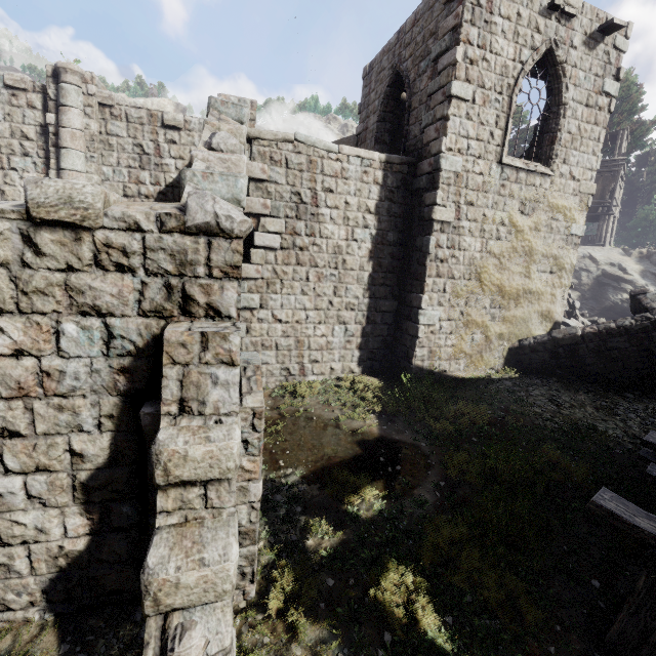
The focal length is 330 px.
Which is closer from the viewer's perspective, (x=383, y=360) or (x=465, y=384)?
(x=465, y=384)

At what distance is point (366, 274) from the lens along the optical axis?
1006 centimetres

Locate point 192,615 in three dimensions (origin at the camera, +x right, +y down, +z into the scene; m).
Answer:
(-1.28, 2.71, 3.10)

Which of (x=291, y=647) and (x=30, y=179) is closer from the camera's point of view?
(x=30, y=179)

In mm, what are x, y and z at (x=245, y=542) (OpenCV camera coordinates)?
(-1091, 2839, 4336)

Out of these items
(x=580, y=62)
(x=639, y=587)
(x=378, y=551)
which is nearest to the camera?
(x=639, y=587)

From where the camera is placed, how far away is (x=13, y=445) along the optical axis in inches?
146

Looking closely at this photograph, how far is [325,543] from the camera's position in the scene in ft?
17.5

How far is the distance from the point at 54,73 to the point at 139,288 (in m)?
11.6

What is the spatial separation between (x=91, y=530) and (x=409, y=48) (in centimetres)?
1386

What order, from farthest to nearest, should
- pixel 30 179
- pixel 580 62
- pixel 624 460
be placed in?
1. pixel 580 62
2. pixel 624 460
3. pixel 30 179

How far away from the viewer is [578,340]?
10.0m

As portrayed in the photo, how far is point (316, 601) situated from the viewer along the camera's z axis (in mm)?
4566

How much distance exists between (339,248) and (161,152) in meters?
7.41

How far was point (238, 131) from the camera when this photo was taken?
22.2 ft

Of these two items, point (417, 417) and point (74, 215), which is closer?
point (74, 215)

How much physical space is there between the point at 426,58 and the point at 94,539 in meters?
12.9

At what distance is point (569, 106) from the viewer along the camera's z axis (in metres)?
9.67

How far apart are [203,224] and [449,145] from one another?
774 centimetres

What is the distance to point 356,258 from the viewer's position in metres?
9.84

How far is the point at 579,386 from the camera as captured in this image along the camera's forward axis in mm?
9812

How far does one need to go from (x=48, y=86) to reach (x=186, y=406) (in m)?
12.8

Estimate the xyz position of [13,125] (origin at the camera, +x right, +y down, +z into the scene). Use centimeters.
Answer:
(-985, -635, 1029)
